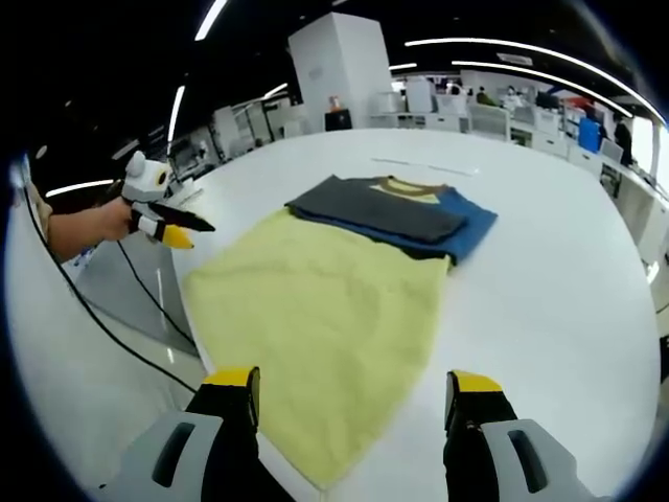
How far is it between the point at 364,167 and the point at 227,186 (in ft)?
1.93

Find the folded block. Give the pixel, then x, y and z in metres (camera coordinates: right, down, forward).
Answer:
(387, 210), at (0.063, -0.086, 0.322)

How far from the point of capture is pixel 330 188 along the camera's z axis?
0.42m

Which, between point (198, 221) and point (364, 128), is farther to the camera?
point (364, 128)

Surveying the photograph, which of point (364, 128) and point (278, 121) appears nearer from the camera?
point (364, 128)

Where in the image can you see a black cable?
(106,332)

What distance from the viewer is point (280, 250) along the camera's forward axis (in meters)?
0.30

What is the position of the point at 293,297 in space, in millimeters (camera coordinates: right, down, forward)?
(-56, 32, 231)

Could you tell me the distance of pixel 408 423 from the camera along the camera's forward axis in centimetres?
11.8

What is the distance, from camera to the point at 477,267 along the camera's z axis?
8.26 inches

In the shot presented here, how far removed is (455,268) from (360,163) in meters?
0.46

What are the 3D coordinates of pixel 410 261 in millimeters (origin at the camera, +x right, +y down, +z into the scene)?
(70, -6, 232)

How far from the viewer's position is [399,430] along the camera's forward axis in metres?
0.12

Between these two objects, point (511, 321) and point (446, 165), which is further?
point (446, 165)

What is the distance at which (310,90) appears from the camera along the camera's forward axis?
2.53 metres

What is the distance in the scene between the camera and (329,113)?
7.711ft

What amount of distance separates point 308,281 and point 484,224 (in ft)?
0.80

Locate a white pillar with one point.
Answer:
(341, 69)

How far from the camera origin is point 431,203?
323 millimetres

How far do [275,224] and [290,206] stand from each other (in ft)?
0.15
